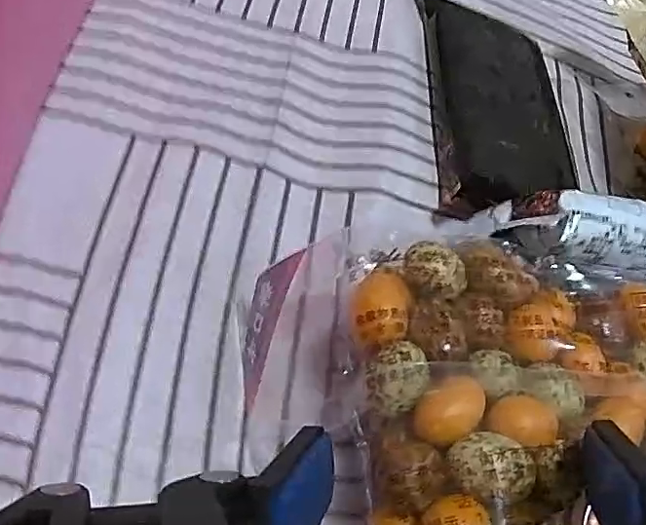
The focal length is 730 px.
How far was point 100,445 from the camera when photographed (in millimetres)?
163

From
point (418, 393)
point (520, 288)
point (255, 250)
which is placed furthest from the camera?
point (255, 250)

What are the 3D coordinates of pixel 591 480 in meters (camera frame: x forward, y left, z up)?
(0.123, -0.048, -0.040)

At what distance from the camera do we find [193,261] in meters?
0.198

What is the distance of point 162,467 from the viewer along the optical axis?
0.165 m

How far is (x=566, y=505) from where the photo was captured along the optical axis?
13.4cm

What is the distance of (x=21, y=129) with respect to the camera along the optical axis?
191 mm

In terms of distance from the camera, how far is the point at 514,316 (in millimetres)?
160

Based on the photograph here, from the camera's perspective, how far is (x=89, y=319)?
0.179 m

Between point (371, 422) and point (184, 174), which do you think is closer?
point (371, 422)

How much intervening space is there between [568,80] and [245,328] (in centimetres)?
19.8

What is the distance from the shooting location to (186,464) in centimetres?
16.7

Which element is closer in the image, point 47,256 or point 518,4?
point 47,256

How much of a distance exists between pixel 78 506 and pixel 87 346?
92 millimetres

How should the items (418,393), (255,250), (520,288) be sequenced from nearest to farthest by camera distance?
(418,393) < (520,288) < (255,250)

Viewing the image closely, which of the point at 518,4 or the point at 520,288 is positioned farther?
the point at 518,4

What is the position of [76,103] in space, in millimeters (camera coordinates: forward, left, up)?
(214, 78, 49)

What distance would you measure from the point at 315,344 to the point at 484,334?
0.125 ft

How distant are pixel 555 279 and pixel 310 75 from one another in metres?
0.118

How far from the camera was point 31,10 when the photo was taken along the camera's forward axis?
0.163 meters

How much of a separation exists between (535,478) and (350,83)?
0.535 ft

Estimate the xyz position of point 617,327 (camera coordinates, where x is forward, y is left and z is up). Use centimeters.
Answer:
(17.6, -7.5, -1.7)

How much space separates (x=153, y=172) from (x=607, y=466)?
149 mm
